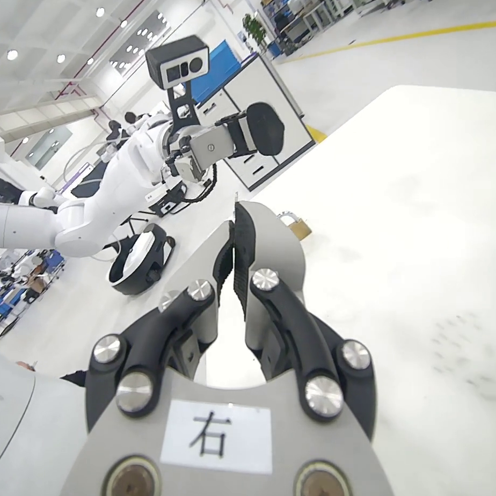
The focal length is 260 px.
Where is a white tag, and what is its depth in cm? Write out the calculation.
Location: (228, 437)
Opposite edges: (165, 431), (271, 441)
Span in pixels = sqrt((271 - 165)**2 + (441 - 431)**2) = 106 px
True span ~ 2.3 cm
Depth = focal length * true span / span in pixels = 260 * 2.3 / 106 = 5.6 cm
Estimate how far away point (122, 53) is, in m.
5.98
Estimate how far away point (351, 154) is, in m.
0.50
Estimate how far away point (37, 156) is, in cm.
584.0
